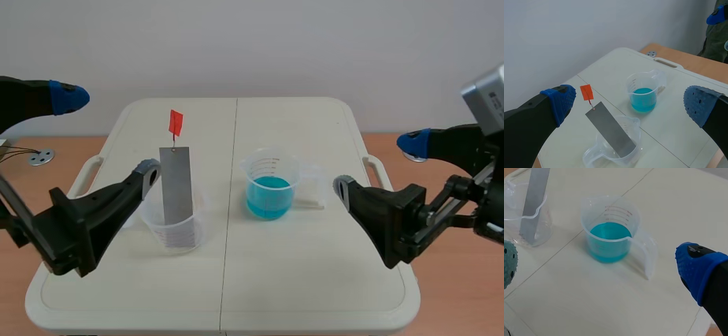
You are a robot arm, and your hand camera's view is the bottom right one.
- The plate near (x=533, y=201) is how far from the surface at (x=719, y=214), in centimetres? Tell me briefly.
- It comes to 38.0 cm.
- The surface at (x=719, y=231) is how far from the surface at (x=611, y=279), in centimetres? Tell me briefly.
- It comes to 24.3 cm.
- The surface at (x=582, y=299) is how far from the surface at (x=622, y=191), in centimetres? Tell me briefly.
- It comes to 27.4 cm.
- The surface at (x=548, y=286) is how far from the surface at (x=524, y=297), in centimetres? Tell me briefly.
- It comes to 4.1 cm.
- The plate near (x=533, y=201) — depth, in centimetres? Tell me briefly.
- About 33.6 cm.
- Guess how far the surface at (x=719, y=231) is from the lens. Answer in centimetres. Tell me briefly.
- It's roughly 39.4 cm from the lens.
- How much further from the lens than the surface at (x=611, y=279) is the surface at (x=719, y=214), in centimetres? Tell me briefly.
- The surface at (x=719, y=214) is farther by 8.4 cm.
